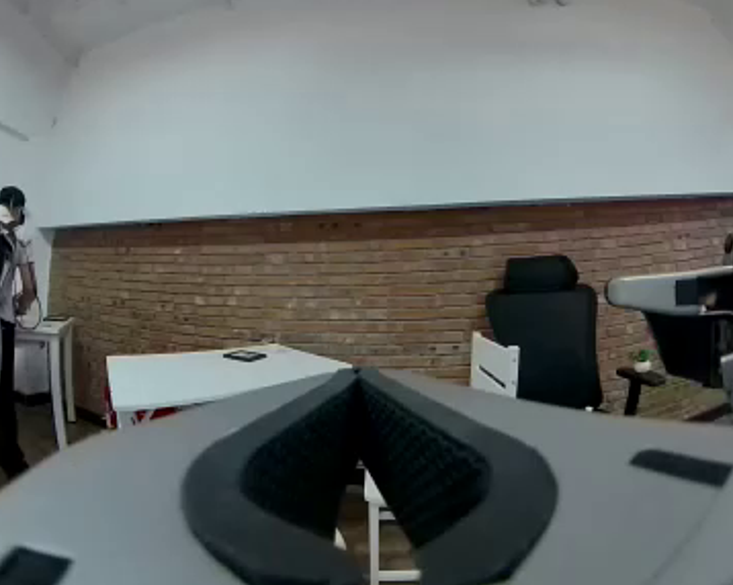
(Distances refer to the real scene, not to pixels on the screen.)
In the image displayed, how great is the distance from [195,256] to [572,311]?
2.007 meters

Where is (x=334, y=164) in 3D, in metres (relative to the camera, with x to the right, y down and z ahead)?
(-0.158, -0.635, 1.441)

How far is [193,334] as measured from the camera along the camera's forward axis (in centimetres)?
169.9

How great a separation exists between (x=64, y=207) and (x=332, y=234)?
2.085 m

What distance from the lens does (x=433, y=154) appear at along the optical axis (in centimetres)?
138.9

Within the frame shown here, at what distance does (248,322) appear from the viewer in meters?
1.657

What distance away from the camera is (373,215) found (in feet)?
5.167

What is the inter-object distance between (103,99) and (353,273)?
2.393 meters

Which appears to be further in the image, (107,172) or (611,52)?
(107,172)

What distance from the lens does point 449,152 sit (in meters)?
1.381

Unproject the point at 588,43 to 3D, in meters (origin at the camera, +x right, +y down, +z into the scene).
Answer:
(1.413, -1.410, 1.255)

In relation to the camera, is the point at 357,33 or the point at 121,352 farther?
the point at 121,352

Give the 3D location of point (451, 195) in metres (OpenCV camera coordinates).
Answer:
(0.411, -0.450, 1.393)

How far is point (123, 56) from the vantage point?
5.212 ft

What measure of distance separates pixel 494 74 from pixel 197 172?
178.0 centimetres

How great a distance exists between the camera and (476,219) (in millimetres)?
1518

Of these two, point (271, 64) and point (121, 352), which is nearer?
point (271, 64)

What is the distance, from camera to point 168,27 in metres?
1.537

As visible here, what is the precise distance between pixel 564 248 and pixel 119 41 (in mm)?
3679

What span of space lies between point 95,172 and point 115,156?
0.228 meters

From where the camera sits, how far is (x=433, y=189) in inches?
55.09
